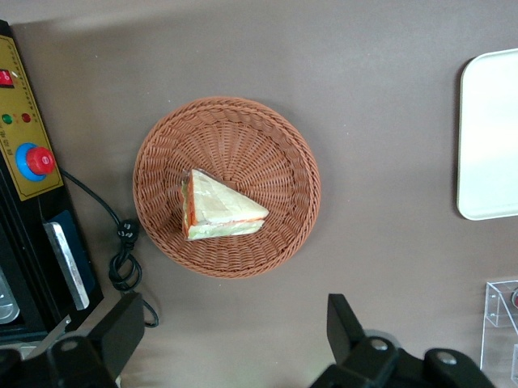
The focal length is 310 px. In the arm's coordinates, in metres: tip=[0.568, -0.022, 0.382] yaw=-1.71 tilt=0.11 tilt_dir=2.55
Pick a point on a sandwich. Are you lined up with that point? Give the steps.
Sandwich: pixel (222, 208)
Going straight down, the gripper lands at: (262, 171)
Offset right in the image ≈ -0.059 m
Offset up in the image ≈ -0.043 m
Image right, in the arm's axes = (cos(yaw), sin(yaw)) = (cos(-1.71), sin(-1.71)) = (-0.139, -0.990)
Image up, in the arm's axes = (-sin(yaw), cos(yaw)) = (0.990, -0.139)
Move = offset right × image right + offset up × image up = -0.059 × (-0.139, -0.990) + (-0.043) × (0.990, -0.139) = (-0.034, 0.064) m
Target = tip + move = (0.568, -0.022) + (-0.034, 0.064) = (0.534, 0.042) m
Length of the move = √((-0.034)² + 0.064²) = 0.072 m
Lined up (within 0.02 m)? 0.072 ≥ 0.02, so no
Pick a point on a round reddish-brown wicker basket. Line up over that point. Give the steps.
Round reddish-brown wicker basket: pixel (243, 129)
Going straight down, the gripper lands at: (262, 171)
Offset right in the image ≈ -0.031 m
Offset up in the image ≈ 0.068 m
Image right, in the arm's axes = (cos(yaw), sin(yaw)) = (cos(-1.71), sin(-1.71)) = (-0.139, -0.990)
Image up, in the arm's axes = (-sin(yaw), cos(yaw)) = (0.990, -0.139)
Move = offset right × image right + offset up × image up = -0.031 × (-0.139, -0.990) + 0.068 × (0.990, -0.139) = (0.072, 0.021) m
Target = tip + move = (0.568, -0.022) + (0.072, 0.021) = (0.640, -0.001) m
Length of the move = √(0.072² + 0.021²) = 0.075 m
Already lined up (within 0.02 m)? 0.075 ≥ 0.02, so no
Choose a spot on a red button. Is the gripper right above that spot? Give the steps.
Red button: pixel (37, 162)
Going straight down, the gripper lands at: (262, 171)
Offset right in the image ≈ -0.314 m
Offset up in the image ≈ 0.032 m
Image right, in the arm's axes = (cos(yaw), sin(yaw)) = (cos(-1.71), sin(-1.71)) = (-0.139, -0.990)
Image up, in the arm's axes = (-sin(yaw), cos(yaw)) = (0.990, -0.139)
Move = offset right × image right + offset up × image up = -0.314 × (-0.139, -0.990) + 0.032 × (0.990, -0.139) = (0.075, 0.306) m
Target = tip + move = (0.568, -0.022) + (0.075, 0.306) = (0.643, 0.284) m
Length of the move = √(0.075² + 0.306²) = 0.315 m
Lined up (within 0.02 m)? 0.315 ≥ 0.02, so no
